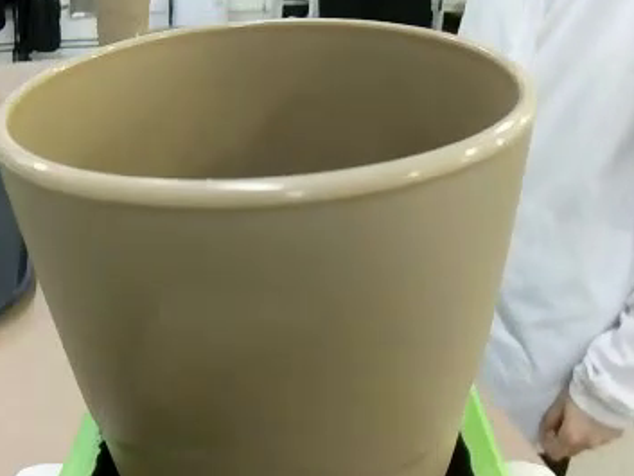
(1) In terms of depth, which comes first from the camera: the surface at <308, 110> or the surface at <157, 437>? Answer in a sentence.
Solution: The surface at <157, 437> is closer.
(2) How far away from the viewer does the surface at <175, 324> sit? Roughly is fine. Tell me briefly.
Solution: 69 mm, roughly.
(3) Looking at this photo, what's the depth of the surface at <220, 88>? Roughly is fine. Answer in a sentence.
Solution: It's 118 mm away.
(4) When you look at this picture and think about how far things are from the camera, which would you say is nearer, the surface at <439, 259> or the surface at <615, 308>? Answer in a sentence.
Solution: It looks like the surface at <439, 259> is nearer.
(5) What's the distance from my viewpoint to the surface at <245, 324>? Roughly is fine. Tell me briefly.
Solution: Estimated at 68 mm.
